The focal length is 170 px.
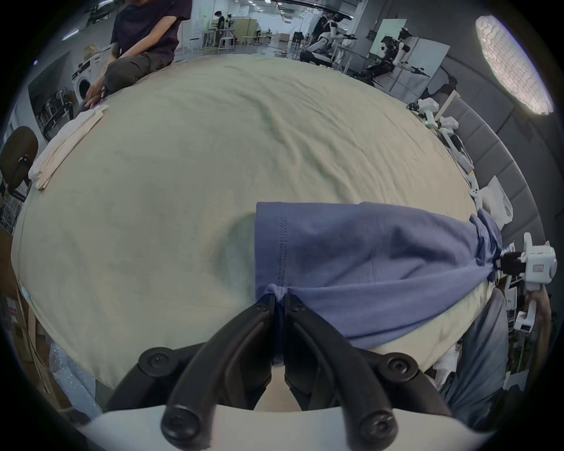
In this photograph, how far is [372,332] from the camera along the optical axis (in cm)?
13.5

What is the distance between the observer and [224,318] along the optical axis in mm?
111

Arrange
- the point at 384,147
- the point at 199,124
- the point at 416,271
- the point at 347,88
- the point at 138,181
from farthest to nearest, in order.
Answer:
the point at 347,88, the point at 384,147, the point at 199,124, the point at 416,271, the point at 138,181

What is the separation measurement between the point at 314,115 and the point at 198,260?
0.945 ft

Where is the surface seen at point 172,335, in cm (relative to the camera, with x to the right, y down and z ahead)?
(-8.7, 8.7, 9.4)

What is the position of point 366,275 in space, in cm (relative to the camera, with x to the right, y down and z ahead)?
(8.6, 5.1, 15.2)

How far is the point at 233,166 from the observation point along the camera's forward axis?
0.168 metres

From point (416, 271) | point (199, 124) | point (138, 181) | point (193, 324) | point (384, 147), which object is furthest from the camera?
point (384, 147)

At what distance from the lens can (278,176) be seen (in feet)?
0.570

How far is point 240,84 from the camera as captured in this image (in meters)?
0.278

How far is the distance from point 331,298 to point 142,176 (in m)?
0.236

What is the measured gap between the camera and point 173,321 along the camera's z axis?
99 mm

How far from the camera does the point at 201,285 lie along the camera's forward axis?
11.6 cm

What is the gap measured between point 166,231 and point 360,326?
0.668 ft

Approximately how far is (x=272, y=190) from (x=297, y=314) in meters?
0.120

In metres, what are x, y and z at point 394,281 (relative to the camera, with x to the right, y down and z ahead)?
(0.123, 0.061, 0.150)

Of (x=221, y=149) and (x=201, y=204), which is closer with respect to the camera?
(x=201, y=204)

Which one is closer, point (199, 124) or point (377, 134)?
point (199, 124)

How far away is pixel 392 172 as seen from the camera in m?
0.227

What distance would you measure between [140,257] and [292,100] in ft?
1.141

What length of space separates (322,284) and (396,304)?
0.096 metres

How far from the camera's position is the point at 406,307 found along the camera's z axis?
5.72 inches

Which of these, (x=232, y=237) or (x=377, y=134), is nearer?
(x=232, y=237)
